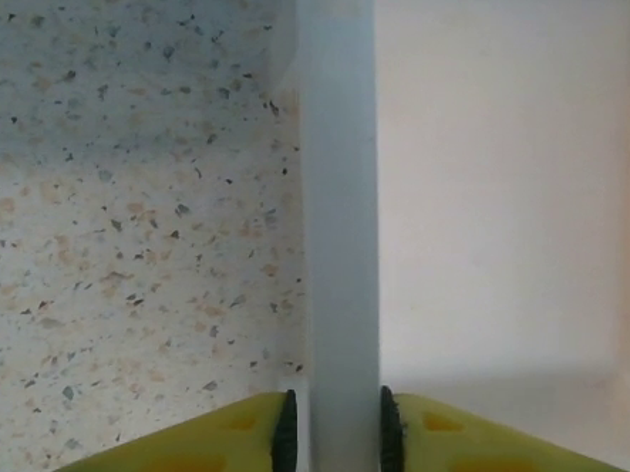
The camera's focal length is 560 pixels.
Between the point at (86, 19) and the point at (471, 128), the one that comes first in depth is the point at (86, 19).
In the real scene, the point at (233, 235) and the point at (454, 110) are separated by 7.2cm, point to point.
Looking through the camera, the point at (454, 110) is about 15.7cm away.
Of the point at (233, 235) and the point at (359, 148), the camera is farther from the point at (233, 235).
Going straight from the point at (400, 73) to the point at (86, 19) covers 8.3cm.
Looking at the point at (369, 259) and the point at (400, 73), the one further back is the point at (400, 73).
